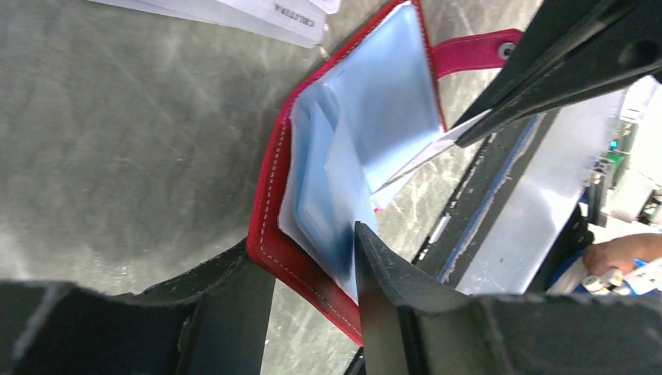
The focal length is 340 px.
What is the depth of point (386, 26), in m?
0.16
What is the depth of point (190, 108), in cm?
12.0
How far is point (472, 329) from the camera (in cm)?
3.3
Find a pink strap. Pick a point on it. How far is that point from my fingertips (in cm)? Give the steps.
Where the fingertips would meet: at (316, 229), depth ~ 14.9 cm
Pink strap: at (468, 52), depth ~ 18.7 cm
Forward = object depth - fingertip depth = 18.7 - 14.9 = 3.8 cm
Right of the fingertips ~ 8.3 cm
Down from the fingertips ~ -9.4 cm
Total distance = sqrt(forward**2 + right**2 + down**2) = sqrt(3.8**2 + 8.3**2 + (-9.4)**2) = 13.1 cm
